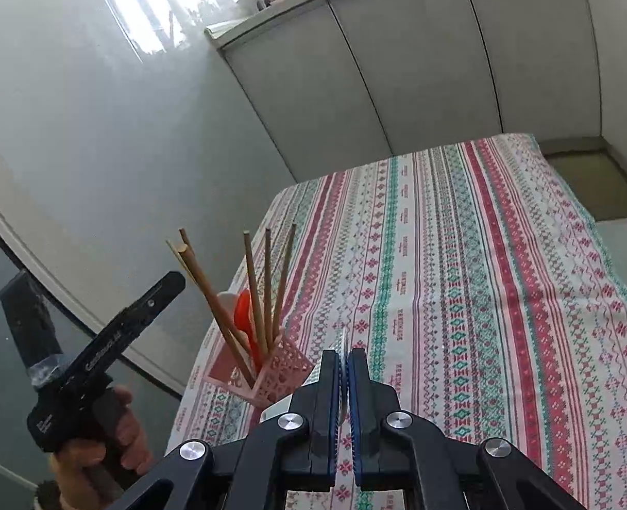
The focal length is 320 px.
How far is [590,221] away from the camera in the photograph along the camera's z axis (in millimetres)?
317

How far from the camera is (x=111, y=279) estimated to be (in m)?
0.538

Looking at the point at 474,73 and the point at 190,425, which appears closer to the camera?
the point at 190,425

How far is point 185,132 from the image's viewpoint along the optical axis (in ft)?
2.524

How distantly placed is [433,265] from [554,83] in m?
0.885

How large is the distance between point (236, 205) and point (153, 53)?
531mm

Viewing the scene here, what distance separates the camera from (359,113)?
993 mm

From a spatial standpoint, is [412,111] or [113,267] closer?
[113,267]

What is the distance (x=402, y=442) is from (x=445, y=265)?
0.366 meters

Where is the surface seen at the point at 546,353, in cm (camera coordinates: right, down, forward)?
(23.5, 9.7, 24.8)

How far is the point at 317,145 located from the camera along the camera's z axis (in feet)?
3.688

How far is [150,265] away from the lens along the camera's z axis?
0.631 meters

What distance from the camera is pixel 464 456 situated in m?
0.062

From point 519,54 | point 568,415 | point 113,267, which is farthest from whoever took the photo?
point 519,54

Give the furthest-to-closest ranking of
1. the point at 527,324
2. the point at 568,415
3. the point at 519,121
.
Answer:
the point at 519,121
the point at 527,324
the point at 568,415

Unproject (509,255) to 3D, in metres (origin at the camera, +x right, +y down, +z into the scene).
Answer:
(0.253, -0.003, 0.356)

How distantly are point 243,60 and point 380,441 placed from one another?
3.782 ft

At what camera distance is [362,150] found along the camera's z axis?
1.095 meters

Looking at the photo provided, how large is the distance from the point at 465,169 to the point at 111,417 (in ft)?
2.015

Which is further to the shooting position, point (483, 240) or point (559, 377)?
point (483, 240)

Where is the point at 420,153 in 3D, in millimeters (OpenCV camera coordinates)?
(222, -219, 624)

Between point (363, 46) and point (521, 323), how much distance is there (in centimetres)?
90.4

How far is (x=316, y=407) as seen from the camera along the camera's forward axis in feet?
0.286
